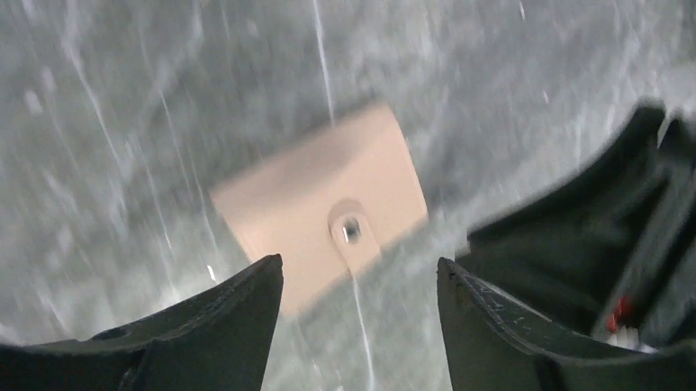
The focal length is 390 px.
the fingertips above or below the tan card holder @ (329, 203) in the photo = Below
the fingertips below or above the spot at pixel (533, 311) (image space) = Above
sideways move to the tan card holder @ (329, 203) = Left 19 mm
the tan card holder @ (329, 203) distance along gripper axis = 59 mm
